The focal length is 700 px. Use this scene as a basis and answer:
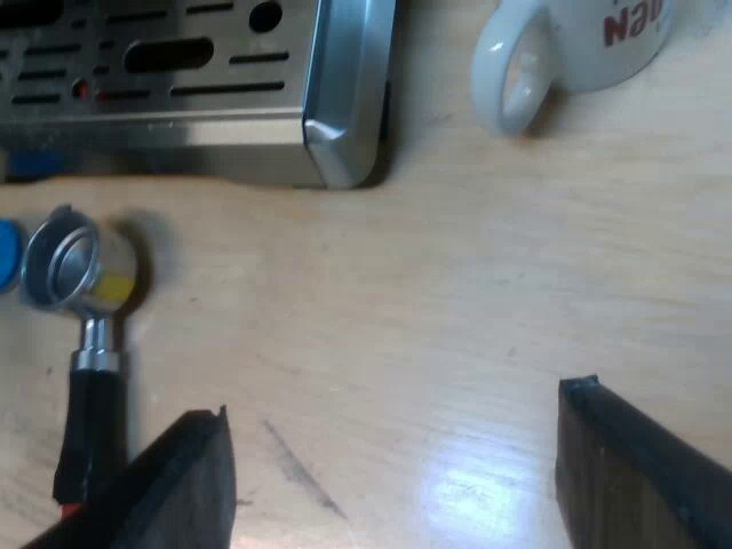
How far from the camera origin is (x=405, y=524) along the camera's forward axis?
1.078 ft

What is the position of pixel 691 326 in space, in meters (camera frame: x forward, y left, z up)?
(0.305, -0.136, -0.017)

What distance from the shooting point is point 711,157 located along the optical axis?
1.042 feet

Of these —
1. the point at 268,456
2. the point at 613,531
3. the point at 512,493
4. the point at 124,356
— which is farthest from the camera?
the point at 124,356

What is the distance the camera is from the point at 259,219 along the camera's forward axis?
1.286 feet

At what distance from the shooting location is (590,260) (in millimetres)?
326

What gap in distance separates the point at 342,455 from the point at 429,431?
46 millimetres

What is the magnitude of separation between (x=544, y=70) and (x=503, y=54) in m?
0.053

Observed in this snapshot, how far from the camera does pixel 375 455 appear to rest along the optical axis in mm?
340

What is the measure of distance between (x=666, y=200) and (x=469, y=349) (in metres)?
0.112

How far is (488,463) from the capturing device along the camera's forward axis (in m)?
0.321

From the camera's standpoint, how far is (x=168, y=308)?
399 millimetres

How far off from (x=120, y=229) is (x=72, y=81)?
0.087 meters

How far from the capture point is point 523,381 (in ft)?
1.063

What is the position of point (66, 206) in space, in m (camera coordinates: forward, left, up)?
(0.395, 0.173, 0.045)

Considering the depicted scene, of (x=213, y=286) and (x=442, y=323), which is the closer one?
(x=442, y=323)

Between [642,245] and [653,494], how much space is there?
257 millimetres

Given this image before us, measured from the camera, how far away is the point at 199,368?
0.384 m

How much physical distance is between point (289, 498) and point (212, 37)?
23.7 centimetres

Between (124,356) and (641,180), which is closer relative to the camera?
(641,180)

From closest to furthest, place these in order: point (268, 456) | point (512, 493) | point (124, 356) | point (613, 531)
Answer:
1. point (613, 531)
2. point (512, 493)
3. point (268, 456)
4. point (124, 356)

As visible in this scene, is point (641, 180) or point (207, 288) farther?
point (207, 288)

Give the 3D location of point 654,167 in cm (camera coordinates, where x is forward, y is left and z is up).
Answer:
(32.5, -12.9, 5.5)
